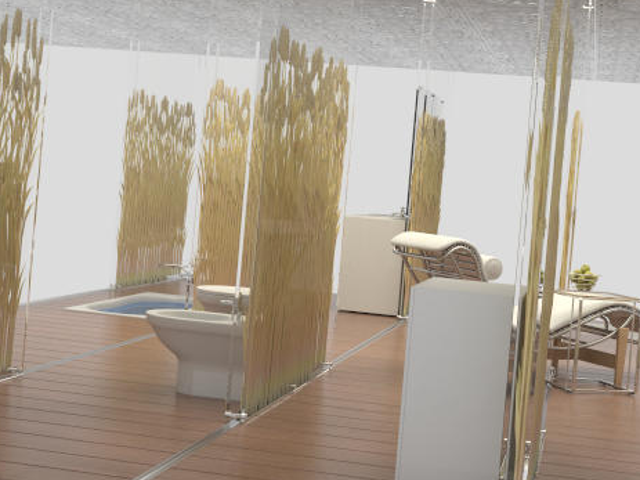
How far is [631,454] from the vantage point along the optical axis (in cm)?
530

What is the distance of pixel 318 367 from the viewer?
666 cm

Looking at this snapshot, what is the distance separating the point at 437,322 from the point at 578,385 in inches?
131

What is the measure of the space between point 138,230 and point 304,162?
5.14 meters

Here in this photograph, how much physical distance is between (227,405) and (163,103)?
6223 millimetres

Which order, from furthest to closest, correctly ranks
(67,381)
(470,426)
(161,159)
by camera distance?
(161,159)
(67,381)
(470,426)

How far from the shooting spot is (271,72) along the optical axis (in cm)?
520

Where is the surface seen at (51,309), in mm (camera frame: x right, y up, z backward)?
(-1901, -487, -8775)

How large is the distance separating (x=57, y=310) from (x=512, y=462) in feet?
17.1

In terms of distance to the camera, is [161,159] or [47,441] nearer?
[47,441]

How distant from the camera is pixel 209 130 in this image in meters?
8.52

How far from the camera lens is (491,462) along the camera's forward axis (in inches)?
161

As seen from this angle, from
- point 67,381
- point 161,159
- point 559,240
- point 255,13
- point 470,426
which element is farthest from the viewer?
point 161,159

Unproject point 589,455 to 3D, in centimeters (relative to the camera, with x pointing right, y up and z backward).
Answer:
(114, -91, -520)

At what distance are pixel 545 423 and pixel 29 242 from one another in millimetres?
2563

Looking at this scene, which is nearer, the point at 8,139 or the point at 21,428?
the point at 21,428

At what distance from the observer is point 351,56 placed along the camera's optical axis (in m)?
6.76

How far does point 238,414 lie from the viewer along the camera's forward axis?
5.30 m

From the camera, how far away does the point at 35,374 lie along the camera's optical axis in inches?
239

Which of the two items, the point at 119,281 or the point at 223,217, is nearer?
the point at 223,217

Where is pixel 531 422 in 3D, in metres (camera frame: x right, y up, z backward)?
(0.64, -0.55, -3.73)

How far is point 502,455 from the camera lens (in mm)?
3749

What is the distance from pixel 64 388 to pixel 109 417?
25.8 inches
